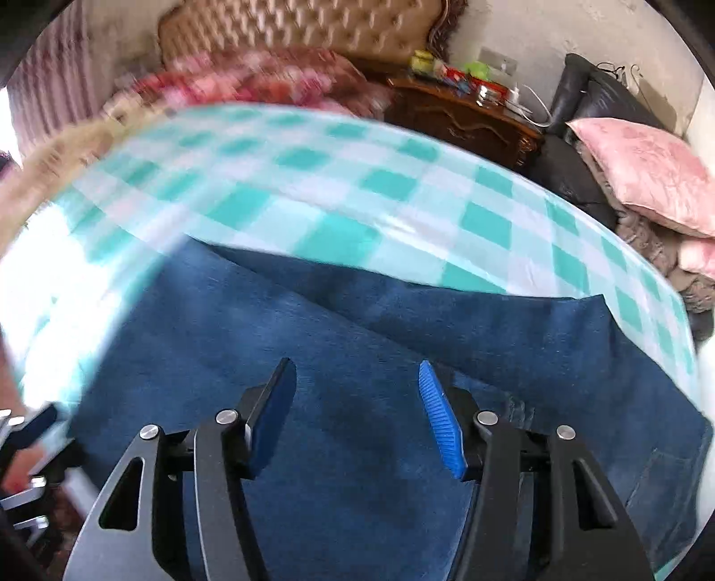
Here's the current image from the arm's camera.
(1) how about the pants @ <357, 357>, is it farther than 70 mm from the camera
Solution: yes
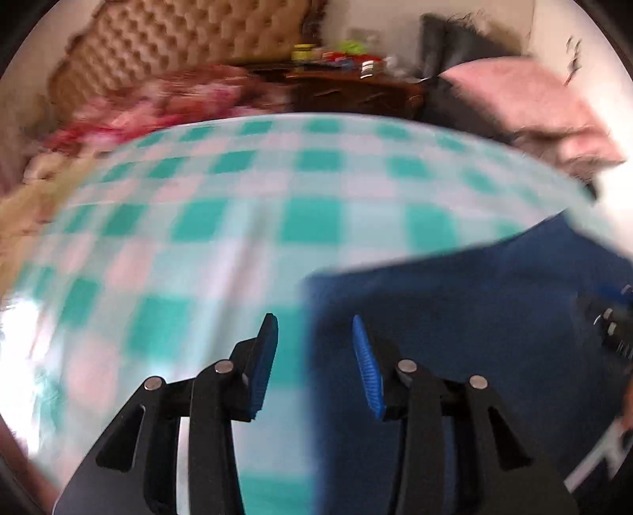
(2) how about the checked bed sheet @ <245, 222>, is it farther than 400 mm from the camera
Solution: no
